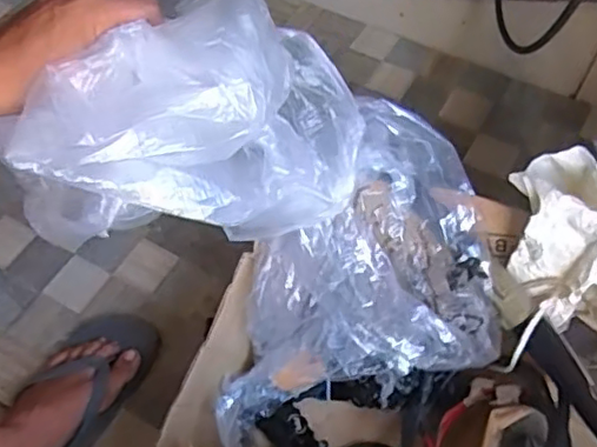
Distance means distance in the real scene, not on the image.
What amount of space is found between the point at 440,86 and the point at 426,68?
1.61 inches

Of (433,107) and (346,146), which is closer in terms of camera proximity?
(346,146)

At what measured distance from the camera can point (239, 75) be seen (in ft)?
1.402

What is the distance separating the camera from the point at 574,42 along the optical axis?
1.076 metres

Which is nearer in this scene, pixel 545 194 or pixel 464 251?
pixel 545 194

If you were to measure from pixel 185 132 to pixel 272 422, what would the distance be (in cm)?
42.9

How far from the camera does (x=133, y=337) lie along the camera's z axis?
33.73 inches

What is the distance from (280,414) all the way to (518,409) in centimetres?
25.6

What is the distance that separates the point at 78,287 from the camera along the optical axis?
91.9 cm

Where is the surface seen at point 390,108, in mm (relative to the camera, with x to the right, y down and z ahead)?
(93, -115, 663)

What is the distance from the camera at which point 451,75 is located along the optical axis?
106.8 cm

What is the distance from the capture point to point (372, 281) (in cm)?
63.8

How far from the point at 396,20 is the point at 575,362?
2.325 ft

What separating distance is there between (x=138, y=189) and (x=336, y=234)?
23.5cm

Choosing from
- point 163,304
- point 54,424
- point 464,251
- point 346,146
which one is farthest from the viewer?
point 163,304

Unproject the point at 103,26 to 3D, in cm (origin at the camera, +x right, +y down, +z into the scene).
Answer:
(-13.2, -13.4, 45.7)

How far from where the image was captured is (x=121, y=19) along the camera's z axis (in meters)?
0.458

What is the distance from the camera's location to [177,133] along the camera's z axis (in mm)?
428

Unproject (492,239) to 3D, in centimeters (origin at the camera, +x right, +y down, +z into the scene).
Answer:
(20.9, 1.7, 70.8)

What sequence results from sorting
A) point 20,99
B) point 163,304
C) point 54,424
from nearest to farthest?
point 20,99
point 54,424
point 163,304

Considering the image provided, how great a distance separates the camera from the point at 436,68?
107.8 cm

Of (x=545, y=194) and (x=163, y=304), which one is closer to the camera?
(x=545, y=194)

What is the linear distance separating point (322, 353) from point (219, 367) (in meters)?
0.110
